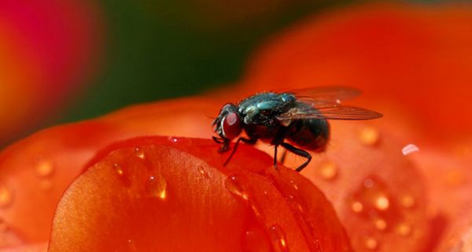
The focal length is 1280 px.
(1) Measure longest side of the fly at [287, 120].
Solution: Roughly 11 millimeters.
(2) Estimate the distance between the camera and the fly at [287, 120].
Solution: The depth is 84 millimeters.
